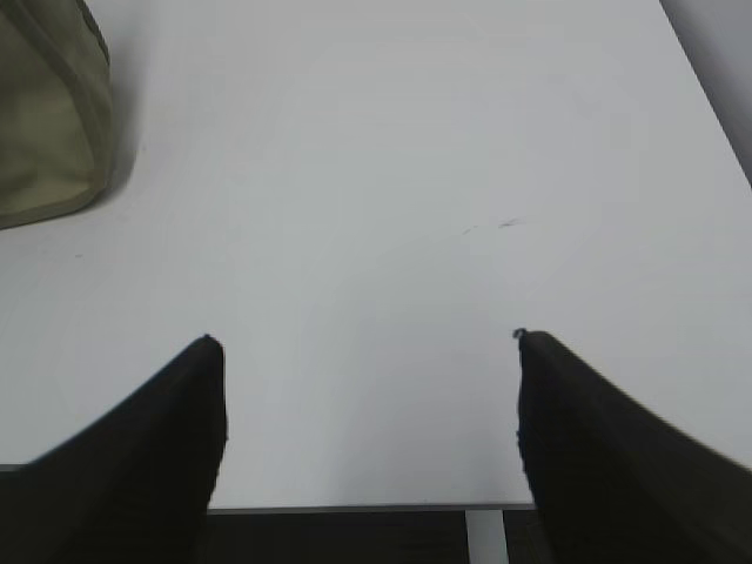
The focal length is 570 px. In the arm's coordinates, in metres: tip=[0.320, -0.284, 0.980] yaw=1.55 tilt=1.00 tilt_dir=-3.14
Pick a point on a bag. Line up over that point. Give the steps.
Bag: pixel (47, 118)
Going straight down, the gripper lands at: (385, 540)
Error right in the picture ≈ -0.212 m
Error up in the picture ≈ 0.245 m
Picture right, in the arm's axes = (cos(yaw), sin(yaw)) = (cos(1.55), sin(1.55)) = (0.021, 1.000)
Picture up, in the arm's axes = (-sin(yaw), cos(yaw)) = (-1.000, 0.021)
Move = error right × picture right + error up × picture up = -0.212 × (0.021, 1.000) + 0.245 × (-1.000, 0.021) = (-0.249, -0.207) m
Goal = tip + move = (0.320, -0.284) + (-0.249, -0.207) = (0.071, -0.491) m
Distance to move = √((-0.249)² + (-0.207)²) = 0.324 m
Lined up to begin with (within 0.02 m)? 0.324 ≥ 0.02, so no
